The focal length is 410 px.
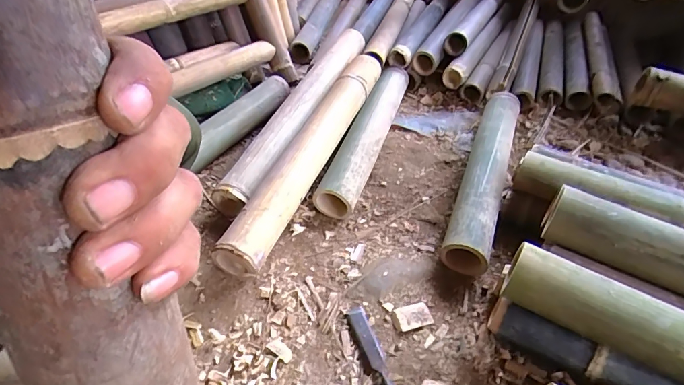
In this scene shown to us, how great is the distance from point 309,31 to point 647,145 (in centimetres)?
94.8

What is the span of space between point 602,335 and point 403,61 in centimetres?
75.0

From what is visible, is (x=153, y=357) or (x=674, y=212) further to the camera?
(x=674, y=212)

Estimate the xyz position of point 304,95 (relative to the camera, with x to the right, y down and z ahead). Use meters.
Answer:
(-0.079, -0.205, 0.863)

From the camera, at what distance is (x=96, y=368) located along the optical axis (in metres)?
0.139

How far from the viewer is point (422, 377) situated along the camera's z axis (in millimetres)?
547

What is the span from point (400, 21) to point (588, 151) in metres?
0.601

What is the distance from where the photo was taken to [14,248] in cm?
11.8

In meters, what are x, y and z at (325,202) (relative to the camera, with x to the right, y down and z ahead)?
(-0.030, 0.018, 0.738)

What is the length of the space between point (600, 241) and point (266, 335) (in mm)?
465

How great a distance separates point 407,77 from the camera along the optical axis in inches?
40.67

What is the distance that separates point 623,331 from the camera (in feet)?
1.497

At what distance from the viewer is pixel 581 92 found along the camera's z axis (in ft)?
3.282

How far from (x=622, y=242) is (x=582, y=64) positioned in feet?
2.336

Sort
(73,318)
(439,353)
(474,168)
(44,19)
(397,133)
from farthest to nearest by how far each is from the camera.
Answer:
(397,133) → (474,168) → (439,353) → (73,318) → (44,19)

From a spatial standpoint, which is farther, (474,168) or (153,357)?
(474,168)

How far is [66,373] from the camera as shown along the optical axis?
0.447ft

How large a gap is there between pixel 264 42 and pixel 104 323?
99.7 cm

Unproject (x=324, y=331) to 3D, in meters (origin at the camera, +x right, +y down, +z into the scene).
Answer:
(-0.026, 0.200, 0.584)

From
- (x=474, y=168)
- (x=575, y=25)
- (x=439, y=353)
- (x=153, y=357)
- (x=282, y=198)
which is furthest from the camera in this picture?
(x=575, y=25)

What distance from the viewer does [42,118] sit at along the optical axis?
0.110 meters

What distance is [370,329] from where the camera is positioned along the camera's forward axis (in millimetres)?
582

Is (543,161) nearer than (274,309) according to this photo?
No
